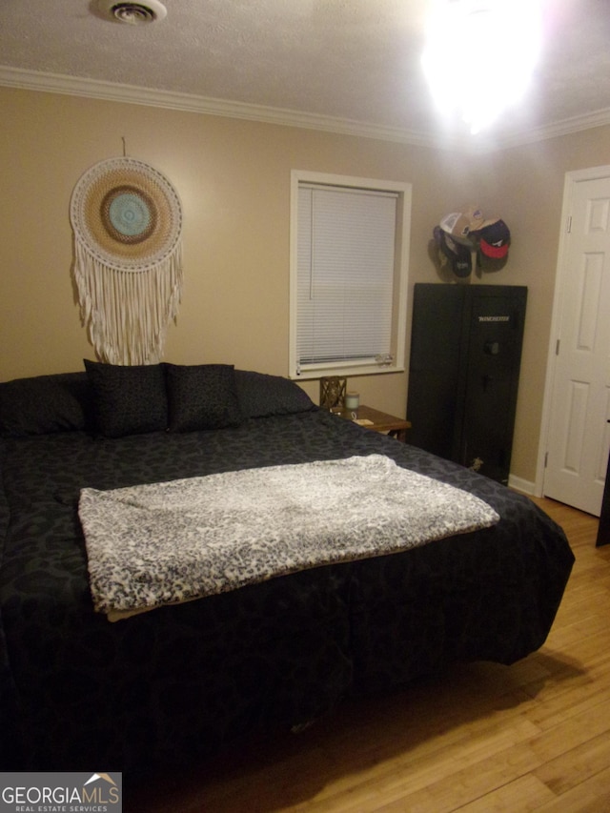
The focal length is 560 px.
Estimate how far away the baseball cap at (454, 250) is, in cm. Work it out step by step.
Opposite edges: (435, 226), (468, 278)
Physical span: about 40.9 cm
Span in pixels = sqrt((468 - 435)^2 + (278 - 226)^2) = 62 px
Depth = focal length * physical span / span in pixels = 560 * 40.9 / 62 = 369.4 cm
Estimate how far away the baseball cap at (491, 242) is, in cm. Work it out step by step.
Opposite edges: (499, 218), (498, 261)
Physical span: about 28.1 cm
Span in pixels = sqrt((499 - 498)^2 + (261 - 218)^2) = 43 px
Depth = focal length * physical span / span in pixels = 560 * 28.1 / 43 = 366.0 cm
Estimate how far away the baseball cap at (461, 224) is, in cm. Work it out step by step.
Opposite edges: (439, 223), (483, 223)
Physical span: about 29.7 cm
Span in pixels = 483 - 439 = 44 px
Depth = focal length * physical span / span in pixels = 560 * 29.7 / 44 = 378.0 cm
